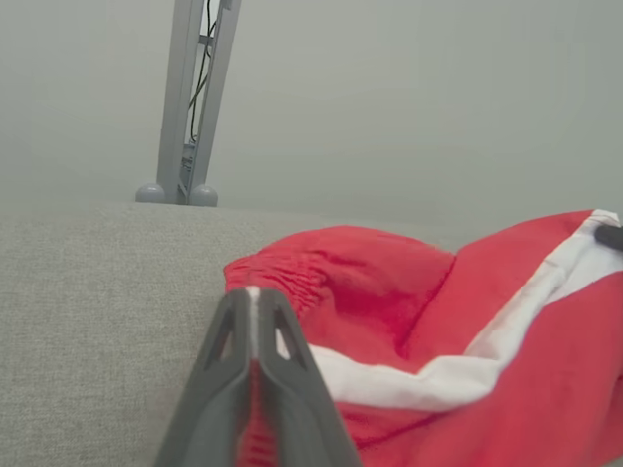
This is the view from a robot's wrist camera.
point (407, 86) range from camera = 0.621 meters
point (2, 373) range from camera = 0.160 meters
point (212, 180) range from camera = 0.616 meters
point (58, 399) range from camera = 0.159 meters
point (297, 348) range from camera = 0.083 meters
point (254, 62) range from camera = 0.536 meters
